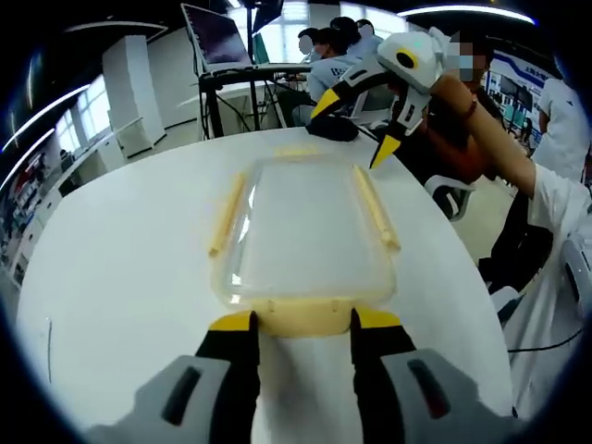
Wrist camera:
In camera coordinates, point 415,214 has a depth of 18.3 centimeters.
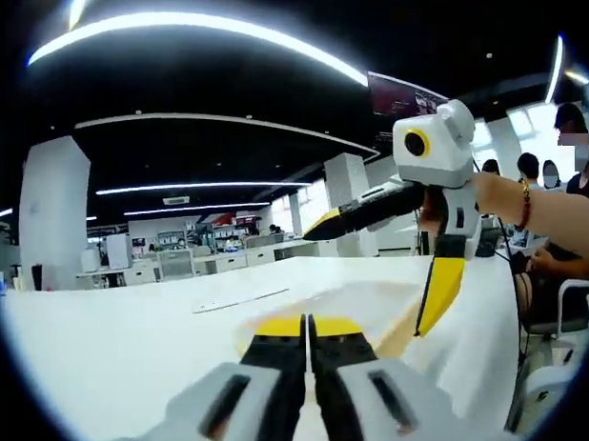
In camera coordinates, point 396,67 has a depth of 179.5 centimeters.
